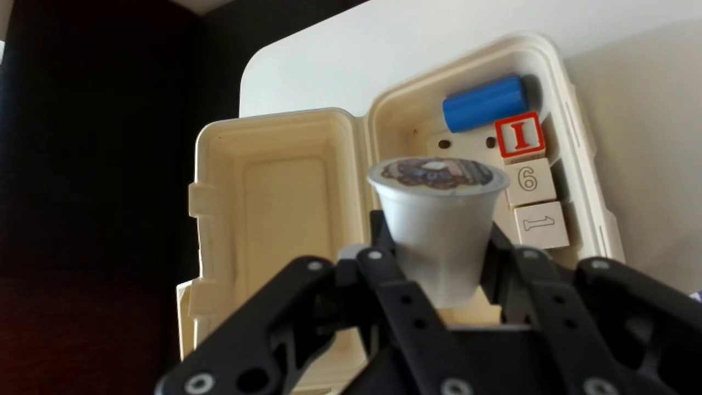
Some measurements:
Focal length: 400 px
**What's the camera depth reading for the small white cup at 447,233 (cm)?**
13.2 cm.

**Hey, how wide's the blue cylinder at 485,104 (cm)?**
3.0 cm.

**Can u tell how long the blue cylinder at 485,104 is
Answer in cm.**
6.3 cm.

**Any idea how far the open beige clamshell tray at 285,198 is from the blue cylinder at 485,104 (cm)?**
19.1 cm.

